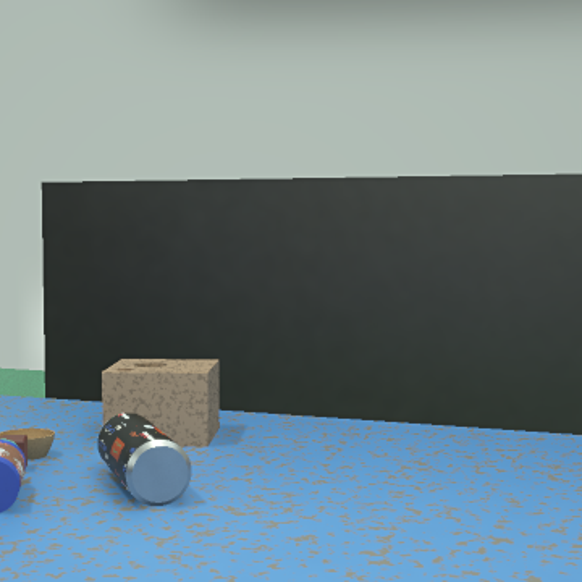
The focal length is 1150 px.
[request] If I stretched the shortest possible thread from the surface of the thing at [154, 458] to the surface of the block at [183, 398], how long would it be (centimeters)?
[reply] 9.8cm
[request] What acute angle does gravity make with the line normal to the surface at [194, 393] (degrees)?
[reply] 90 degrees
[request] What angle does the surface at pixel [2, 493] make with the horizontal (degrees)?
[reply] 90 degrees
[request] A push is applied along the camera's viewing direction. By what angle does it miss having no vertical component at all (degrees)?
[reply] 4 degrees
